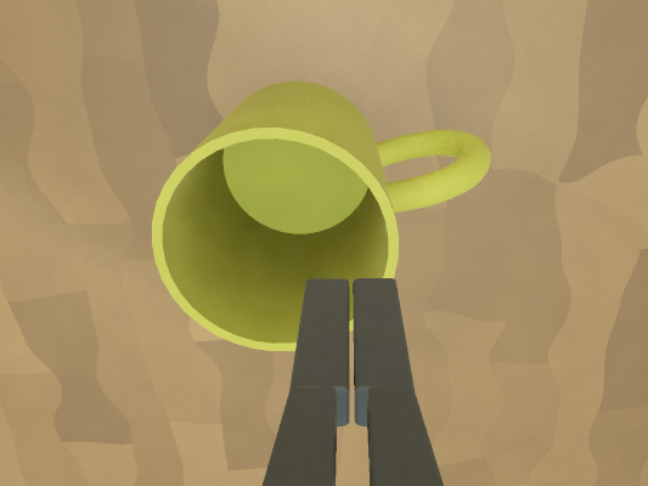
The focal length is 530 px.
Which one is closer to the lens, pixel x=496, y=18 or the mug @ x=292, y=209, in this image? Answer in a sentence. That's pixel x=496, y=18.
Can you tell how far pixel x=552, y=167 is from the camera? Round it. Tell me briefly. Roughly 23 cm.
So how far away from us is pixel x=529, y=112 in this picture? Round it. Tell me briefly. Around 22 cm.
